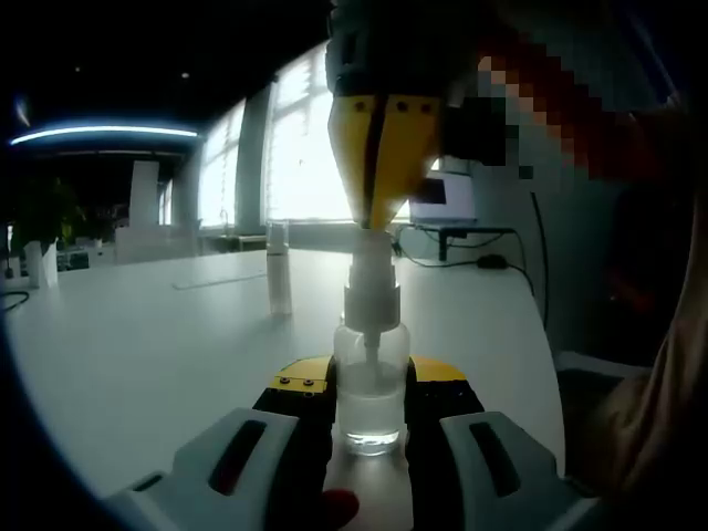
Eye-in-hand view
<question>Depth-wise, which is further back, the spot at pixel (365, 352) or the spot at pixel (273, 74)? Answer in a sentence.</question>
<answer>My answer is the spot at pixel (273, 74).</answer>
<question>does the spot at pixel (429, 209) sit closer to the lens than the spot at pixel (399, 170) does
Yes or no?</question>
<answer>no</answer>
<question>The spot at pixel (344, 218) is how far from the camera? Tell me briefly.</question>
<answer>Close to 188.5 cm.</answer>
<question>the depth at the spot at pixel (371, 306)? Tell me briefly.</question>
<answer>8.7 cm, roughly.</answer>
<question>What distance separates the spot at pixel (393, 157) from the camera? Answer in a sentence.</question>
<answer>Its depth is about 8.6 cm.</answer>
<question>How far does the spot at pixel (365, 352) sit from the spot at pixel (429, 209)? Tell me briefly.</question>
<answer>About 89.1 cm apart.</answer>
